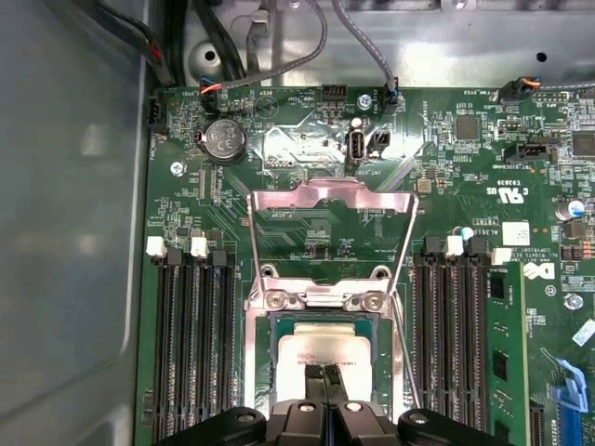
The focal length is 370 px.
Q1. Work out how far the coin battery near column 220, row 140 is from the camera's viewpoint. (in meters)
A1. 0.181 m.

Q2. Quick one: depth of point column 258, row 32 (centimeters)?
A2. 20.8 cm.

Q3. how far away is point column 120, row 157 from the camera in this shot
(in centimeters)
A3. 16.7 cm.

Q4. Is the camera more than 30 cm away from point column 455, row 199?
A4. No.

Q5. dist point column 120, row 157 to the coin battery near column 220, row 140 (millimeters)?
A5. 47 mm.

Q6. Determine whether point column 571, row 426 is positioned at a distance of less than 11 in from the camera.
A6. Yes.

